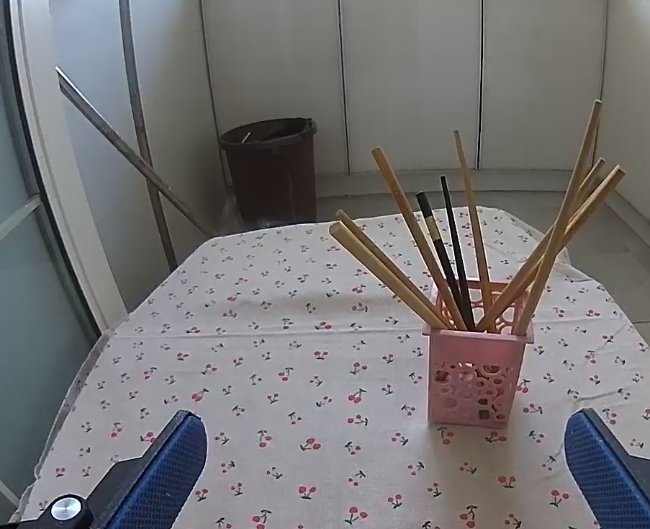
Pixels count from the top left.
Tell me if the spot at pixel <157, 139> is beyond 0.7 m from the camera. True or false?

True.

Quick one: depth of the spot at pixel <489, 461>?

0.303 m.

Using depth, how far is the spot at pixel <419, 402> from the spot at pixel <489, 461>?

0.085 m.

How much distance lies between the spot at pixel <374, 332> and the spot at pixel <157, 139>, point to point?

0.745 m.

Depth to the spot at pixel <225, 70>, please.

1.218 m.

What distance separates the spot at pixel <419, 402> from the camera?

0.368 m.

In this image, is the spot at pixel <590, 49> over 2 m away from the camera? True or false?

False.

Guess how far the spot at pixel <490, 29> is from the lens.

1.085 m.

